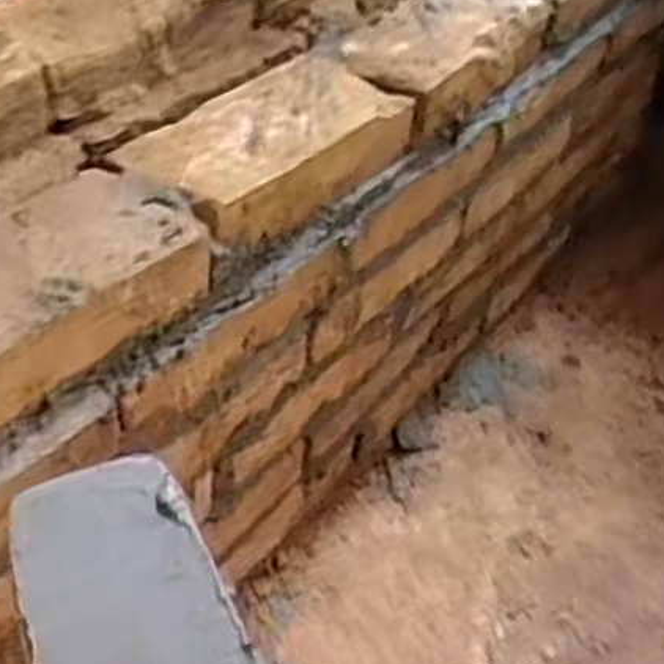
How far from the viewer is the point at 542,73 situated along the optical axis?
40.35 inches

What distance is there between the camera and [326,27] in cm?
89.0

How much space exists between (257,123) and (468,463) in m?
0.495

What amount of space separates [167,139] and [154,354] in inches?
6.74

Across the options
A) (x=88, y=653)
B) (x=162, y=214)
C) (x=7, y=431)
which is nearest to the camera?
(x=88, y=653)

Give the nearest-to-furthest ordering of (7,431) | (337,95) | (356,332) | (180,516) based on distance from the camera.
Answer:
(180,516) → (7,431) → (337,95) → (356,332)

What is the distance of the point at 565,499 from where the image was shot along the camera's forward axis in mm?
1055

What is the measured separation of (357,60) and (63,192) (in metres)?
0.325

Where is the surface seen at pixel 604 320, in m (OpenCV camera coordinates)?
(0.347, -0.015, 1.335)

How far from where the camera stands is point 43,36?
2.212 feet

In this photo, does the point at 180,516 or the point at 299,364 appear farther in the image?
the point at 299,364

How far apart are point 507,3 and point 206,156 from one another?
413 millimetres

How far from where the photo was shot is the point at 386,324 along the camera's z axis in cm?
93.9

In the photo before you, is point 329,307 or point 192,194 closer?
point 192,194

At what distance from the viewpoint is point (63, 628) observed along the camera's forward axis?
0.332 meters

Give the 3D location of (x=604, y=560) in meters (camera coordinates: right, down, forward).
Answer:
(0.262, 0.220, 1.014)

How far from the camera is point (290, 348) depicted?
31.11 inches

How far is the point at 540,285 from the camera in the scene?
1356 mm

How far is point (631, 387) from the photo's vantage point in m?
1.214

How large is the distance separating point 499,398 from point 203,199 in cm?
57.9

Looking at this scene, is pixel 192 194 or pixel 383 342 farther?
pixel 383 342

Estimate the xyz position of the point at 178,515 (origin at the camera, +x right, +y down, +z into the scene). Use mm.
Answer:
(-55, 65, 367)

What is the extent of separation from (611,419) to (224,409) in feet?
1.890
